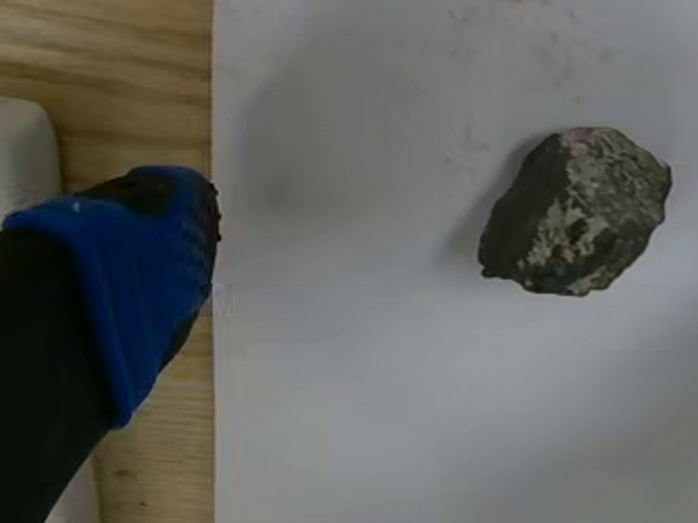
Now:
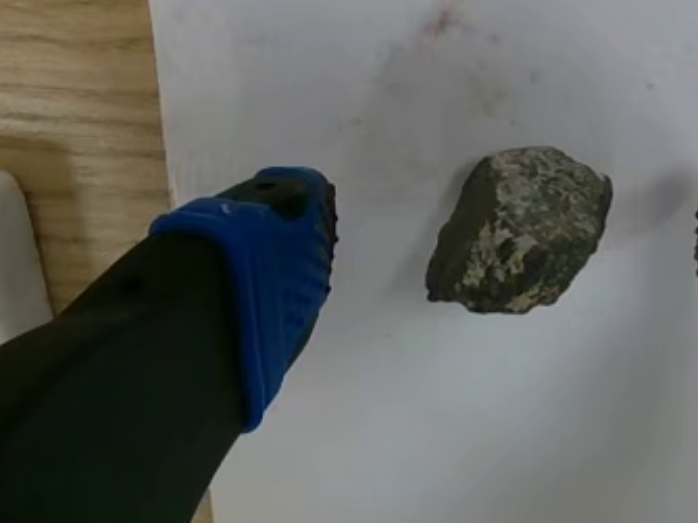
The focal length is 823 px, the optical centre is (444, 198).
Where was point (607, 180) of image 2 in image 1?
[667, 168]
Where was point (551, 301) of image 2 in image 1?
[605, 285]
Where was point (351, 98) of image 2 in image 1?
[415, 61]
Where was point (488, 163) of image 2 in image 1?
[556, 140]
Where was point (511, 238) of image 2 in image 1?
[583, 218]
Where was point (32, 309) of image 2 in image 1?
hidden
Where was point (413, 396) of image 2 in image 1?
[438, 373]
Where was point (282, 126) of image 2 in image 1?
[339, 83]
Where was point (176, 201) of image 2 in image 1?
[216, 151]
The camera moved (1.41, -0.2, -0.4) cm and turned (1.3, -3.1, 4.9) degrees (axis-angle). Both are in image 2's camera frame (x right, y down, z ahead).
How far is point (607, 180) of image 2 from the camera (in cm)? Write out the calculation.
In image 1: (667, 168)
Lens distortion: small
Corrected for the turn = (667, 168) rotated by (-1.3, 3.1, -4.9) degrees = (713, 165)
Parallax in x = 713 - 607 = 106 px
Pixels from centre = 713 - 444 = 269 px
Depth = (focal length · move right - pixels from centre · move ahead) / parallax = (823 · 1.41 - 269 · (-0.4)) / 106 = (1160.43 - (-107.6)) / 106 = 1268.03 / 106 = 12.0 cm
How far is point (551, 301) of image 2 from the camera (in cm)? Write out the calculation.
In image 1: (605, 285)
Lens distortion: small
Corrected for the turn = (605, 285) rotated by (-1.3, 3.1, -4.9) degrees = (660, 289)
Parallax in x = 660 - 551 = 109 px
Pixels from centre = 660 - 444 = 216 px
Depth = (focal length · move right - pixels from centre · move ahead) / parallax = (823 · 1.41 - 216 · (-0.4)) / 109 = (1160.43 - (-86.4)) / 109 = 1246.83 / 109 = 11.4 cm
